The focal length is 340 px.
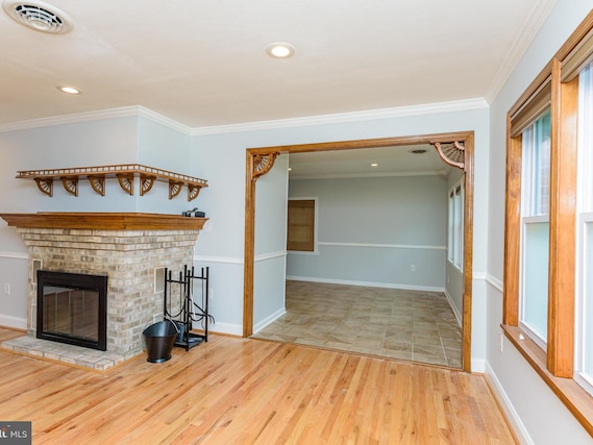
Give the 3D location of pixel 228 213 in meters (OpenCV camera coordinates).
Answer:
(-0.78, -0.11, 3.83)

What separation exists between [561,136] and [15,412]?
349cm

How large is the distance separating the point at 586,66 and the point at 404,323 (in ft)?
12.0

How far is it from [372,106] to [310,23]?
1429 mm

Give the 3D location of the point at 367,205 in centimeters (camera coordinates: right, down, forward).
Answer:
(148, -35, 704)

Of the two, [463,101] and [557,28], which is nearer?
[557,28]

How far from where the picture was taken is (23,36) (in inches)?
78.7

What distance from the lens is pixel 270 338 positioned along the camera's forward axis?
377 centimetres

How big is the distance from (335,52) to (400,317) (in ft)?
12.3

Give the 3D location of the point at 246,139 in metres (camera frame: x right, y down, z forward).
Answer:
(-0.56, -0.94, 3.76)

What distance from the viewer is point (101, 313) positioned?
3.08 meters

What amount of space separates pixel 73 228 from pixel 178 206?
103cm

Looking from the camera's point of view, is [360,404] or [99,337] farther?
[99,337]

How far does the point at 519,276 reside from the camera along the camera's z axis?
86.8 inches

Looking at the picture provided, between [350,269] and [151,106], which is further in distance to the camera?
[350,269]

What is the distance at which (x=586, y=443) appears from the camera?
125 cm

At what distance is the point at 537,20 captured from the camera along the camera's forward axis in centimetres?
177

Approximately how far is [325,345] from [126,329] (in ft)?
6.46

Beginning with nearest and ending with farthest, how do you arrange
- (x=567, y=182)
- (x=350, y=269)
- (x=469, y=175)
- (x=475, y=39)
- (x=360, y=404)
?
(x=567, y=182), (x=475, y=39), (x=360, y=404), (x=469, y=175), (x=350, y=269)

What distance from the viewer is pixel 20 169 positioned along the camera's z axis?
3.87 metres

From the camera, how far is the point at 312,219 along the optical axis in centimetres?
758

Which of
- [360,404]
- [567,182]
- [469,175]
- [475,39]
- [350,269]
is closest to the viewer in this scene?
[567,182]

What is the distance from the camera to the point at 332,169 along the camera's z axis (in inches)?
255
